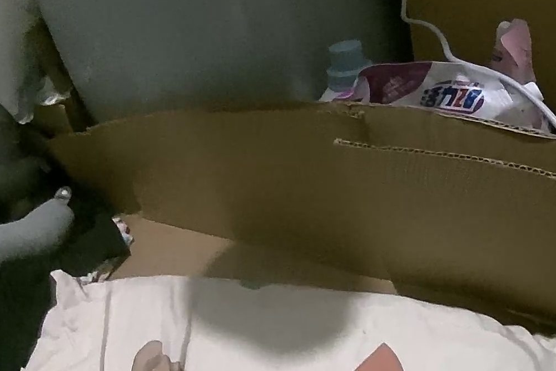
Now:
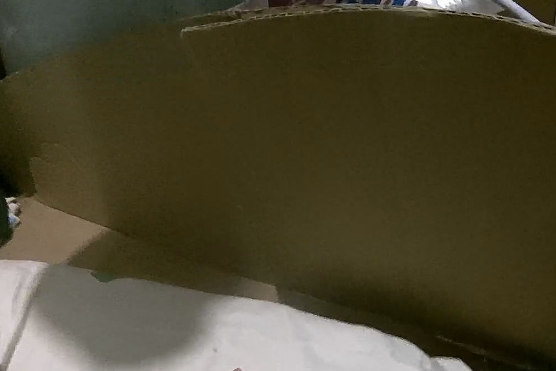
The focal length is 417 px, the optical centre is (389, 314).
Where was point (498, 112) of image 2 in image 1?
[541, 206]
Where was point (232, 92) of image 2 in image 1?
[371, 175]
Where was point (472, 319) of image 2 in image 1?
[529, 302]
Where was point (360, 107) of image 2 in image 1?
[462, 196]
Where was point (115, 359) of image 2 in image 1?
[287, 347]
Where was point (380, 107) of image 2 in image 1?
[475, 197]
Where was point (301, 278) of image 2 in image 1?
[415, 279]
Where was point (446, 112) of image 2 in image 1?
[513, 203]
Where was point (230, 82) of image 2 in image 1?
[370, 169]
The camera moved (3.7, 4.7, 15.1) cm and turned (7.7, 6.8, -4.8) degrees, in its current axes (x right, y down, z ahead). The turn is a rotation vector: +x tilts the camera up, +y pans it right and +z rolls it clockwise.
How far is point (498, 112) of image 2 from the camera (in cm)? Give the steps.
In image 1: (541, 206)
Lens distortion: too large to triangulate
Depth by eye ≈ 14.2 cm
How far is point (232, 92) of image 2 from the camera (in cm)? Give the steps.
In image 1: (371, 175)
Lens distortion: too large to triangulate
Depth by eye ≈ 18.8 cm
